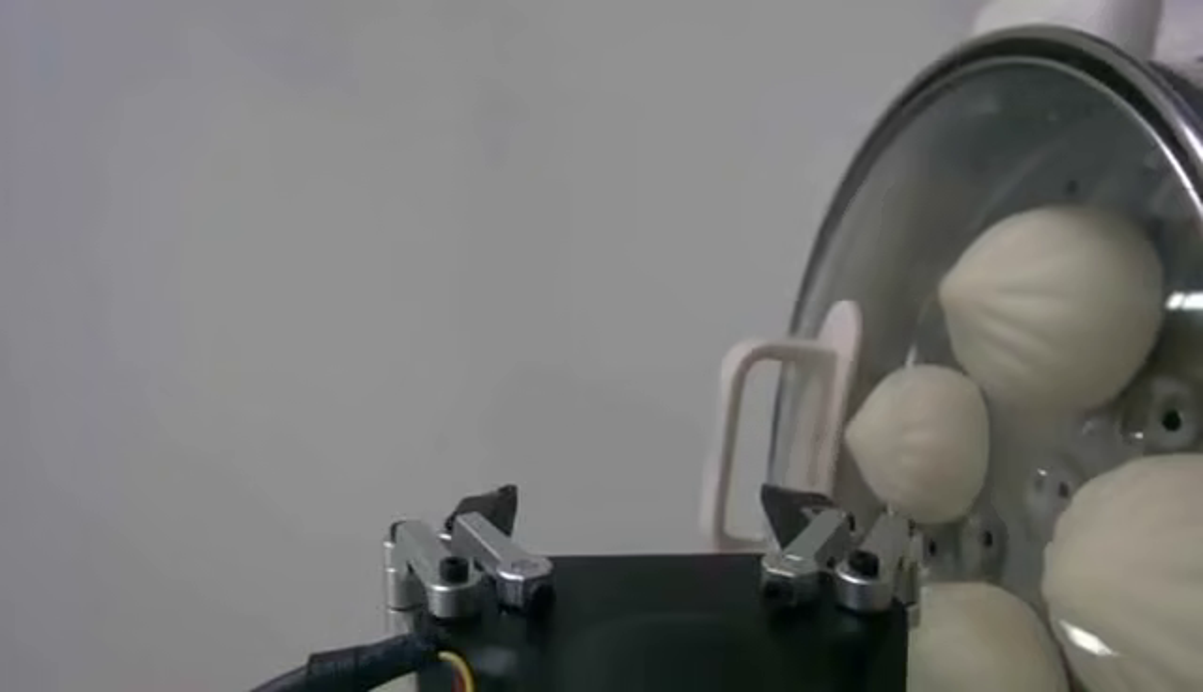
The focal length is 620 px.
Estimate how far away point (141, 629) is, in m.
0.634
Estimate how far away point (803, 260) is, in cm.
55.8
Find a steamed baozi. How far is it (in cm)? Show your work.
Pixel: (1053, 305)
Endpoints: (994, 224), (1121, 390)
Size in the image = √((1121 - 994)² + (390 - 224)²) = 209 px
Actual size ≈ 7.1 cm
Distance from the camera = focal length × actual size / size in the image = 620 × 7.1 / 209 = 21.1 cm
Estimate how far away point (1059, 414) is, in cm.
24.1
